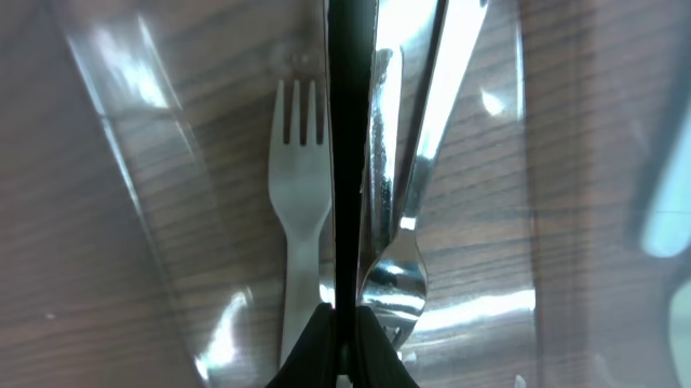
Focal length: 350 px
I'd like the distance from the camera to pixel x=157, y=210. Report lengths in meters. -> 0.145
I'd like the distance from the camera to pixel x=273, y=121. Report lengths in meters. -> 0.137
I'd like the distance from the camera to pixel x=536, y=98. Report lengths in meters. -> 0.138
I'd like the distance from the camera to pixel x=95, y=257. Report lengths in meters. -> 0.150
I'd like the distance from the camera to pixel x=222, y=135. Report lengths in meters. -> 0.137
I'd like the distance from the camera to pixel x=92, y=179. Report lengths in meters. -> 0.140
